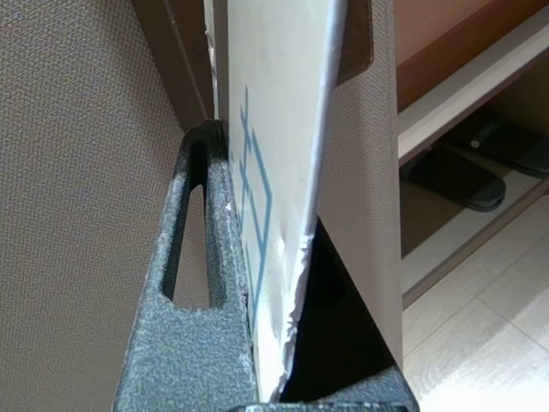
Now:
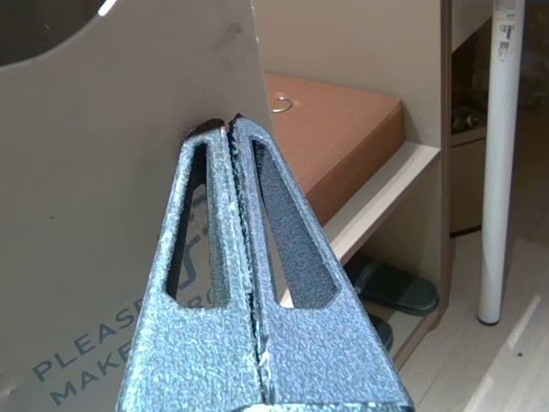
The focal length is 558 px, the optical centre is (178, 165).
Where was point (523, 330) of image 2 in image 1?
out of view
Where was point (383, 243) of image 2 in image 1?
[514, 99]
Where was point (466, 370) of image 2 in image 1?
out of view
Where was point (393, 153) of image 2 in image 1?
out of view
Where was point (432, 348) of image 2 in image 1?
[544, 211]
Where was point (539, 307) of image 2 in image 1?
out of view
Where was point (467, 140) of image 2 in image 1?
out of view
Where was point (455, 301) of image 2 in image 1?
out of view
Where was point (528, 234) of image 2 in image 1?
out of view
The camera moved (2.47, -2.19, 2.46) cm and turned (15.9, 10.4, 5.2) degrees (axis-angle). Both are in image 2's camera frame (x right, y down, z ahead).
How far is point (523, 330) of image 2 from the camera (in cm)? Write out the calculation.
In image 1: out of view, so can't triangulate
Depth ≈ 107.3 cm
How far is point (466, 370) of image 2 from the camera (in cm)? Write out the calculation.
In image 1: out of view, so can't triangulate
Depth ≈ 103.9 cm
